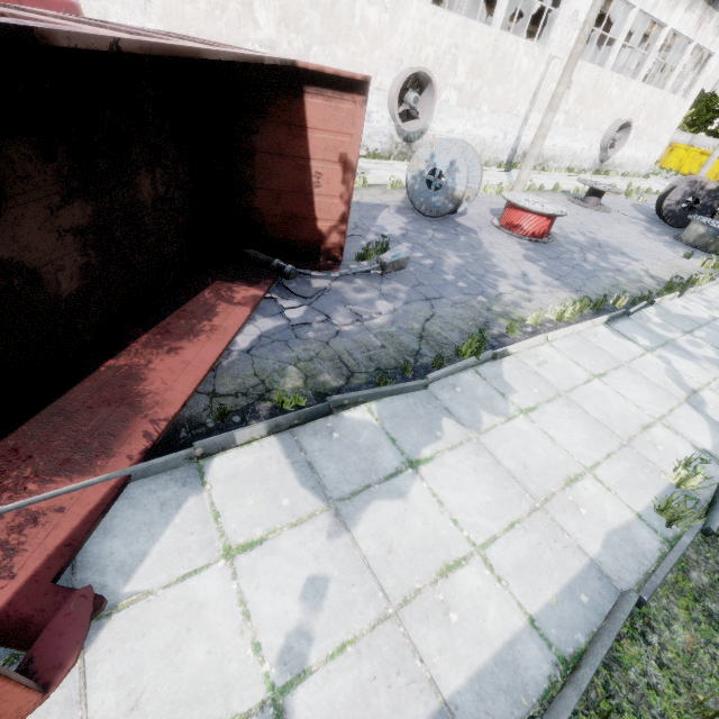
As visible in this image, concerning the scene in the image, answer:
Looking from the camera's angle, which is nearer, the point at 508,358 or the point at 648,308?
the point at 508,358

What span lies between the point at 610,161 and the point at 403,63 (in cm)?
2048

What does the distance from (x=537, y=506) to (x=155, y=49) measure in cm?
509

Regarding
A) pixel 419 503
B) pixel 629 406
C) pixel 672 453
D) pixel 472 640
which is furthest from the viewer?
pixel 629 406

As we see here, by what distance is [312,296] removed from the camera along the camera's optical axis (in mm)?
6160

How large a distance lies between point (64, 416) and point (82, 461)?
2.06 feet

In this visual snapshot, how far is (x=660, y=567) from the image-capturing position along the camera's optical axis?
3424 millimetres

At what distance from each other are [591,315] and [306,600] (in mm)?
7919

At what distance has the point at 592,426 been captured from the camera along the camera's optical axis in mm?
5020

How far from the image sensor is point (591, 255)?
11109mm

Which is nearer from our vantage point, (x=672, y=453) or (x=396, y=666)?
(x=396, y=666)

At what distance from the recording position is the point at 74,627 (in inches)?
92.0

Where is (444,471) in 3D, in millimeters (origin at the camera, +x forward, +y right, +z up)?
(4000, 944, -1244)

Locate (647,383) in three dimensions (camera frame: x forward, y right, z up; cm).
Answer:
(611, 490, -41)

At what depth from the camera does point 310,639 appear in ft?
8.68

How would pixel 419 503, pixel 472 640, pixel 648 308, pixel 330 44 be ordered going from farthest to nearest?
pixel 330 44 → pixel 648 308 → pixel 419 503 → pixel 472 640

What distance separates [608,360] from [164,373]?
7.13 m

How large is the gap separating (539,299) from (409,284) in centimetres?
303

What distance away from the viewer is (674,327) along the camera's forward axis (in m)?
8.09

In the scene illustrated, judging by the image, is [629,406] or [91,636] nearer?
[91,636]

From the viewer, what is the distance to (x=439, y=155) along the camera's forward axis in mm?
10156

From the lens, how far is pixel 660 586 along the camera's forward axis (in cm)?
342

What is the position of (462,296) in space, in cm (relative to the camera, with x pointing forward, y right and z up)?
(740, 212, 131)
